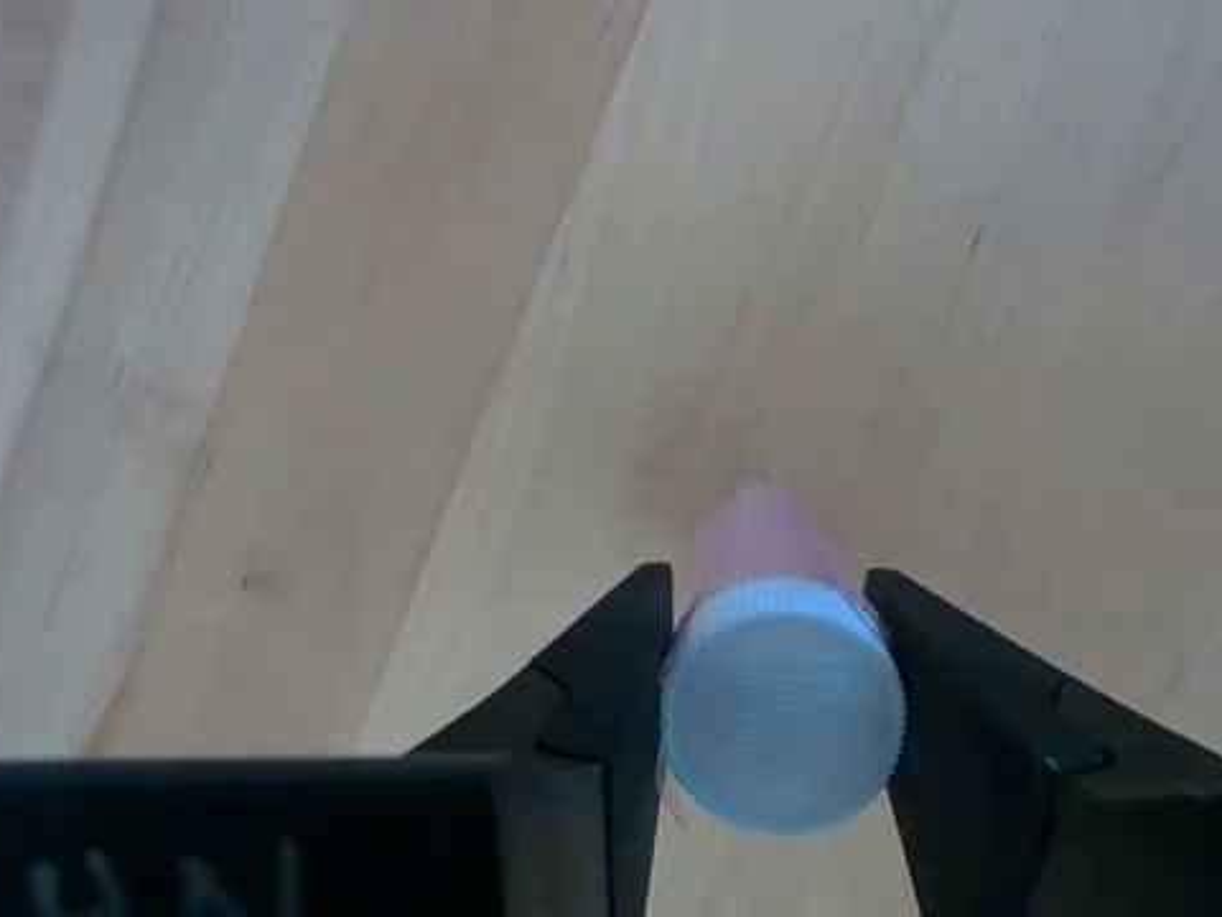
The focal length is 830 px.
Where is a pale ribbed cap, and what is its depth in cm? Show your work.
Location: (782, 691)
Edges: (782, 579), (782, 831)
Span in pixels = 831 − 579 = 252 px
Physical span ≈ 2.6 cm
Distance = focal length × physical span / span in pixels = 830 × 2.6 / 252 = 8.6 cm
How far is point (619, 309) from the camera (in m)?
0.15
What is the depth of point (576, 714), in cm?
6.6
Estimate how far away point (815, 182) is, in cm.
14.3
